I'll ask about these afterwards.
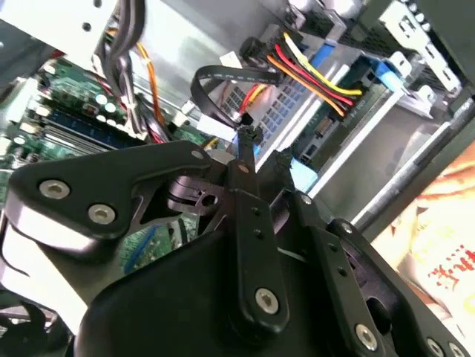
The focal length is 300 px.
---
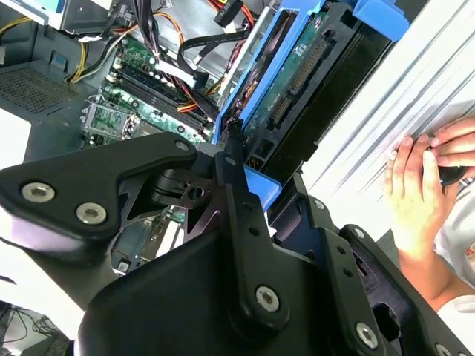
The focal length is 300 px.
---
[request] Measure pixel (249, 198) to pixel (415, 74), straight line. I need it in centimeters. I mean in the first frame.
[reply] 14.6 centimetres
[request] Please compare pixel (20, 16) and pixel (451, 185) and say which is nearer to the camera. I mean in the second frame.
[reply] pixel (20, 16)
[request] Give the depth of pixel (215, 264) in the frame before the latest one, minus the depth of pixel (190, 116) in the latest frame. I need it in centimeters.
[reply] -35.0 centimetres
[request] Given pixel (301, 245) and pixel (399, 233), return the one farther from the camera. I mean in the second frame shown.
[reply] pixel (399, 233)
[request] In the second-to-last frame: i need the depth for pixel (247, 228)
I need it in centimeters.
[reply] 8.2 centimetres
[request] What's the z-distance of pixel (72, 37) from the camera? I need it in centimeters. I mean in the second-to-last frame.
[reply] 11.3 centimetres
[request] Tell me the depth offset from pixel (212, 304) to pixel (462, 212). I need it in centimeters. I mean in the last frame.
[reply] 51.8 centimetres
